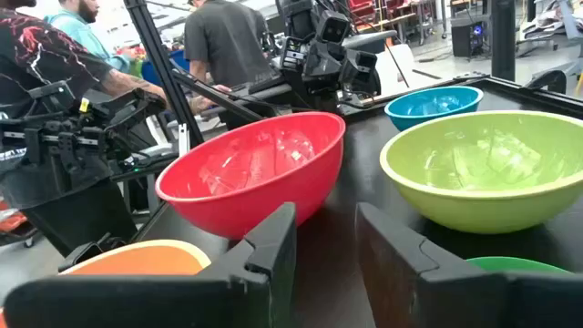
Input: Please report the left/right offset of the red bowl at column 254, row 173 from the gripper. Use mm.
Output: left by 69
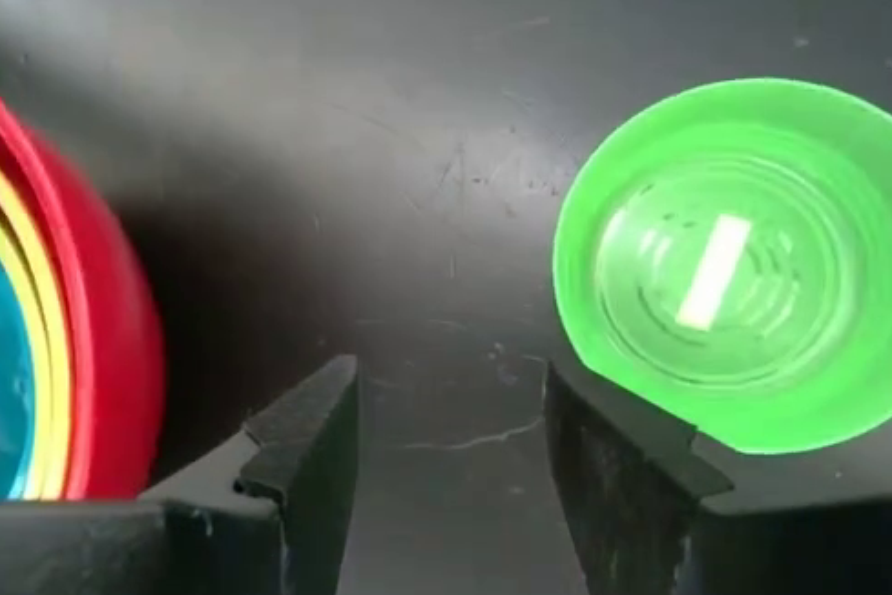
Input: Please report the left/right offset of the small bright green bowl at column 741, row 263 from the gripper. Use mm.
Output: right by 119
